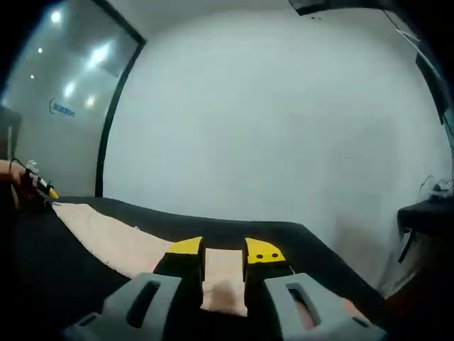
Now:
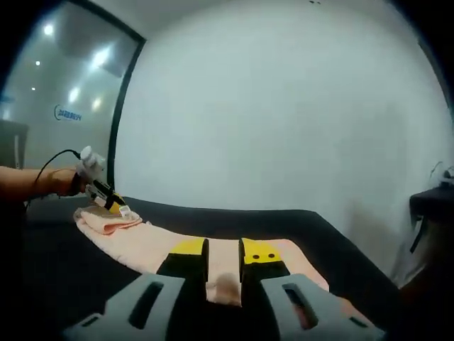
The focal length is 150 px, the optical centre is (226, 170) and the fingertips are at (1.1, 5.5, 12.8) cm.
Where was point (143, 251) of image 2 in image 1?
[132, 256]
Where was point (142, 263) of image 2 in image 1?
[131, 270]
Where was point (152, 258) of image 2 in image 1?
[141, 264]
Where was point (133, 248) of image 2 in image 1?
[122, 253]
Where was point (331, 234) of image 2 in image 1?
[320, 247]
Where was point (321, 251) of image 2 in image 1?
[308, 264]
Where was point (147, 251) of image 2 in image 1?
[136, 256]
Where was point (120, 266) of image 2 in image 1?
[109, 270]
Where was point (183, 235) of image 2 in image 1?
[171, 243]
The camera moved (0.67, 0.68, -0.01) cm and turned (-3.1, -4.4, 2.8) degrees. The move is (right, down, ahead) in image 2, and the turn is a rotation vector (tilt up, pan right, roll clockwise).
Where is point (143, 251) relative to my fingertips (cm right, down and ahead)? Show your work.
Same point in image 1: (132, 256)
Lens distortion: too large to triangulate
Depth by eye ≈ 19.3 cm
Right of the camera ≈ -13.7 cm
Down from the camera ≈ 13.3 cm
Offset = (right, down, depth) - fingertips = (-13.7, 13.3, 19.3) - (1.1, 5.5, 12.8) = (-14.8, 7.8, 6.5) cm
Between the fingers? no
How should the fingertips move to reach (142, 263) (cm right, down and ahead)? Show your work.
Same point in image 1: (131, 270)
Lens distortion: too large to triangulate
Depth by eye ≈ 15.5 cm
Right of the camera ≈ -11.8 cm
Down from the camera ≈ 13.1 cm
Offset = (right, down, depth) - fingertips = (-11.8, 13.1, 15.5) - (1.1, 5.5, 12.8) = (-12.9, 7.6, 2.7) cm
Between the fingers? no
